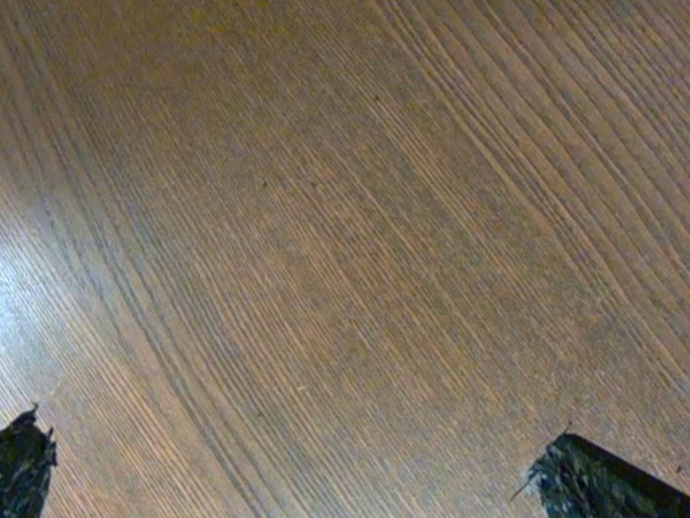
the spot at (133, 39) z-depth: 222 mm
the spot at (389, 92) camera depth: 212 mm
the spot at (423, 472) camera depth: 211 mm
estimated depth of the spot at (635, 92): 203 mm
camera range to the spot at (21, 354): 228 mm
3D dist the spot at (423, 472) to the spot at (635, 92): 166 mm
